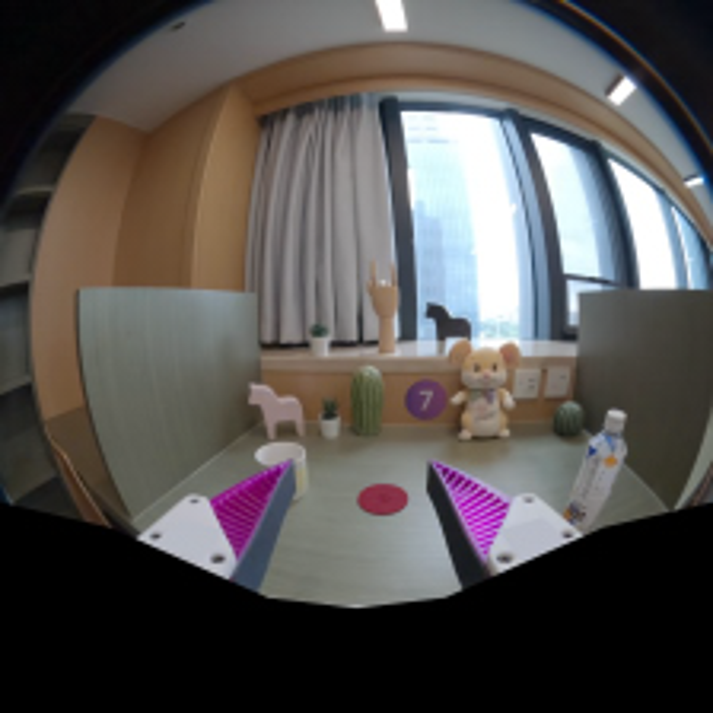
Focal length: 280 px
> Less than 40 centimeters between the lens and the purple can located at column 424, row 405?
no
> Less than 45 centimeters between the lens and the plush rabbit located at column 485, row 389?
no
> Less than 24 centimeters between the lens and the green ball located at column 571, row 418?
no
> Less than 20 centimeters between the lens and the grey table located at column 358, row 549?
no
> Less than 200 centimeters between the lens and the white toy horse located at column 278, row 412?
yes
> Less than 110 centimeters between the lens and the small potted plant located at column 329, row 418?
yes
